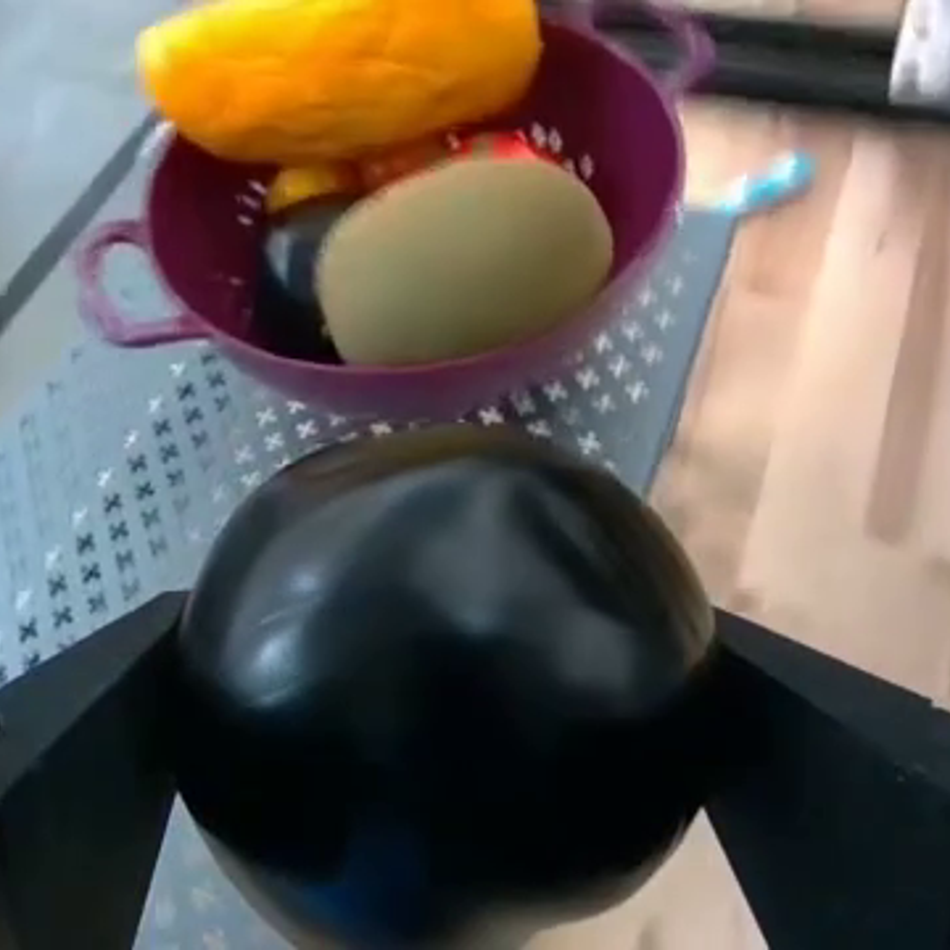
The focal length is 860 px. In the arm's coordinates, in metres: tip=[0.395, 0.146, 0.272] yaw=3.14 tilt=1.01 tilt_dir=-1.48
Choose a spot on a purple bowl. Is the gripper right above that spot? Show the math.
Purple bowl: pixel (336, 389)
Going straight down, the gripper lands at: (432, 631)
Error right in the image ≈ -0.021 m
Error up in the image ≈ 0.092 m
Image right, in the arm's axes = (cos(yaw), sin(yaw)) = (cos(3.14), sin(3.14)) = (-1.000, 0.002)
Image up, in the arm's axes = (-sin(yaw), cos(yaw)) = (-0.002, -1.000)
Move = error right * image right + error up * image up = -0.021 * (-1.000, 0.002) + 0.092 * (-0.002, -1.000) = (0.021, -0.092) m
Target = tip + move = (0.395, 0.146) + (0.021, -0.092) = (0.416, 0.054) m
Distance to move = sqrt(0.021^2 + (-0.092)^2) = 0.094 m
Lined up (within 0.02 m)? 0.094 >= 0.02, so no
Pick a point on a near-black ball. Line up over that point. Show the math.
Near-black ball: pixel (439, 674)
Going straight down, the gripper lands at: (432, 631)
Error right in the image ≈ 0.002 m
Error up in the image ≈ -0.020 m
Image right, in the arm's axes = (cos(yaw), sin(yaw)) = (cos(3.14), sin(3.14)) = (-1.000, 0.002)
Image up, in the arm's axes = (-sin(yaw), cos(yaw)) = (-0.002, -1.000)
Move = error right * image right + error up * image up = 0.002 * (-1.000, 0.002) + (-0.020) * (-0.002, -1.000) = (-0.002, 0.020) m
Target = tip + move = (0.395, 0.146) + (-0.002, 0.020) = (0.393, 0.166) m
Distance to move = sqrt((-0.002)^2 + 0.020^2) = 0.02010 m
Lined up before moving (within 0.02 m)? 0.02010 >= 0.02, so no
